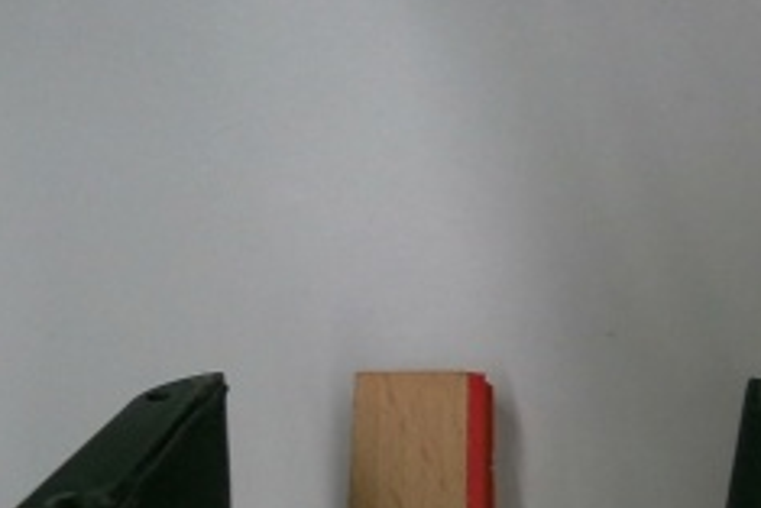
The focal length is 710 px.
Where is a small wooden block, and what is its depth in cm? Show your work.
Pixel: (419, 474)
Edge pixels: (351, 477), (493, 477)
Span in pixels = 493 - 351 = 142 px
Real span ≈ 2.4 cm
Depth = focal length · real span / span in pixels = 710 · 2.4 / 142 = 12.0 cm
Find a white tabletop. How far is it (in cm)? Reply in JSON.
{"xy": [212, 169], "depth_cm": 15.8}
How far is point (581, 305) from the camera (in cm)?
14.2
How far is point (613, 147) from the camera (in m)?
0.15
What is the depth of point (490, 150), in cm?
15.4
